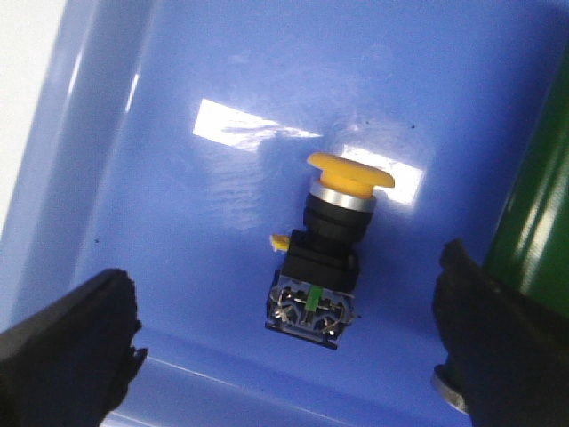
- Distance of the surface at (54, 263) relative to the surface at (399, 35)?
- 196 mm
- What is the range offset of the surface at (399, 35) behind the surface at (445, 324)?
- 104 mm
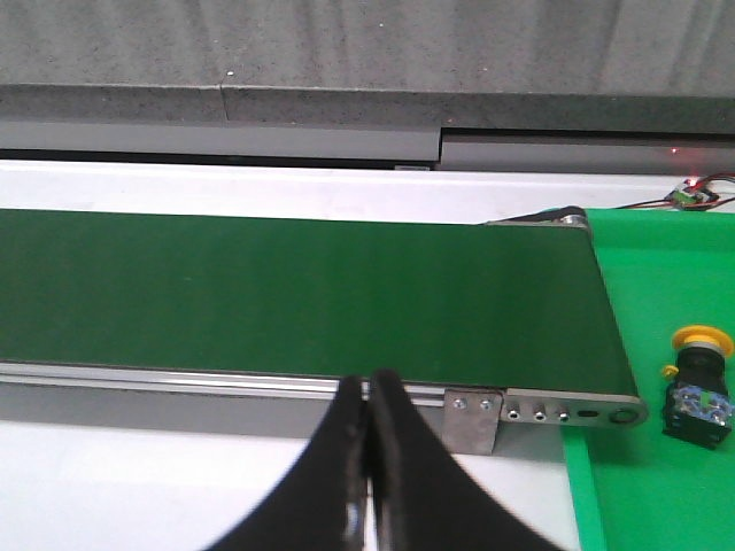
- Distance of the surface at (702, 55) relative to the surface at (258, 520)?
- 683 mm
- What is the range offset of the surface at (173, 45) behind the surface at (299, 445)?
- 250 mm
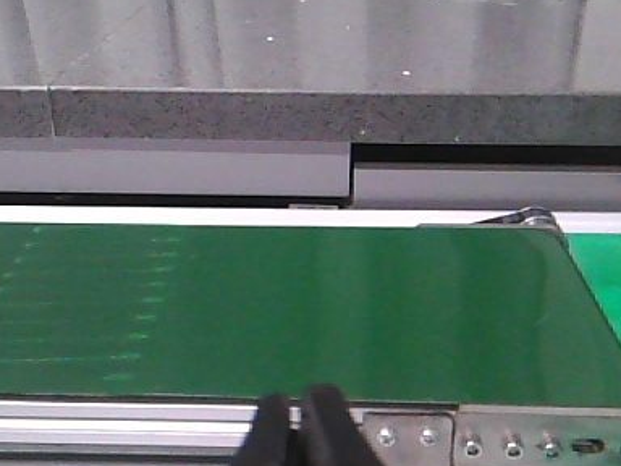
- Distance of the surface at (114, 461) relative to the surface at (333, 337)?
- 119 mm
